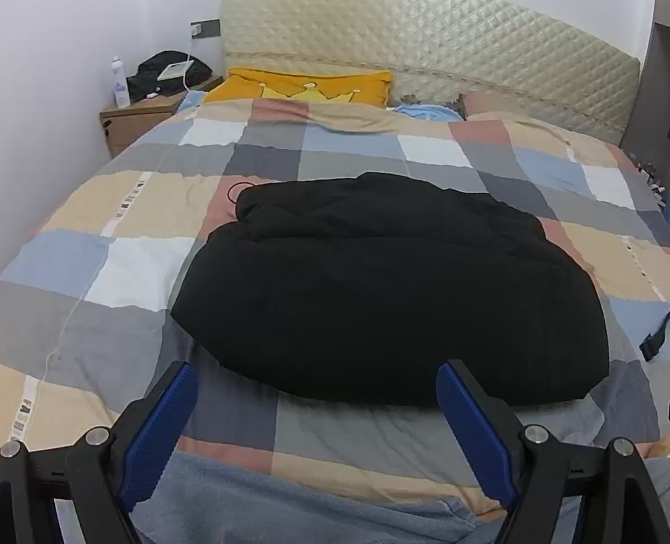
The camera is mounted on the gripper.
Prompt: At what distance from the camera does point column 108, row 173 appear? Reply in plain English.
Response: Roughly 0.731 metres from the viewpoint.

Prompt: distance camera point column 130, row 198
Reply in plain English.
Response: Roughly 0.651 metres.

Prompt: Does point column 229, row 71 lie farther from the camera than point column 438, row 358? Yes or no?
Response: yes

Prompt: How much farther from the viewer is point column 425, row 101 than point column 461, row 227? Reply in plain English.
Response: Point column 425, row 101 is farther by 0.804 metres.

Prompt: camera to point column 472, row 305 distance pls
Reply in plain English.
Response: 0.323 metres from the camera.

Prompt: I need the actual distance from point column 425, row 101 to point column 438, row 358, not the on-screen one. Reply in plain English.
Response: Around 1.167 metres.

Prompt: Based on this photo, what's the distance between point column 108, row 173 and point column 472, row 305? Reply in plain English.
Response: Around 0.885 metres, point to point.

Prompt: Q: distance between point column 461, row 227 and point column 130, row 198? Reply in plain English.
Response: They're about 0.668 metres apart.

